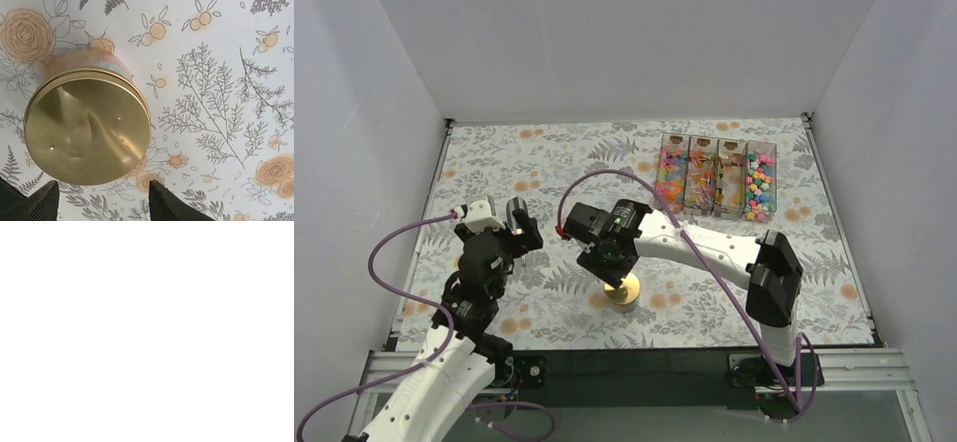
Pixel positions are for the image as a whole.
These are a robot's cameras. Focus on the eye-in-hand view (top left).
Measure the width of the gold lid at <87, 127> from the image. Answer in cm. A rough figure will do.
8 centimeters
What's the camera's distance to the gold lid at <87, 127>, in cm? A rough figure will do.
18 centimeters
